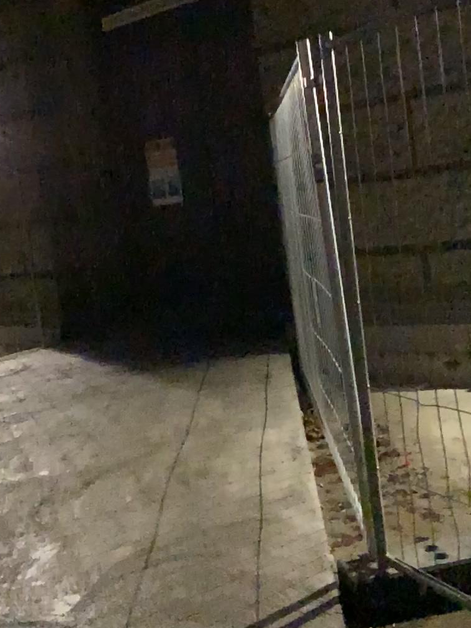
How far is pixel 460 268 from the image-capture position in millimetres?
2861

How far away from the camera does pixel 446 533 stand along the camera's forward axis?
370cm

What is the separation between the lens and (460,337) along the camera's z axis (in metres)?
2.92

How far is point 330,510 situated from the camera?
4072mm

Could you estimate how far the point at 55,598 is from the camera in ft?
11.8

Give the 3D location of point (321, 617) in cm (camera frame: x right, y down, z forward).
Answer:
(27, 97, 327)

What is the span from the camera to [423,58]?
2877 millimetres

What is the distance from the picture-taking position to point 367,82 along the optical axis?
3.18 m

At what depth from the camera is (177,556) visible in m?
3.83

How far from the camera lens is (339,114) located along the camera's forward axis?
10.9 ft

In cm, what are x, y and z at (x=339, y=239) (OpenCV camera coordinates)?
(36, -26, 348)
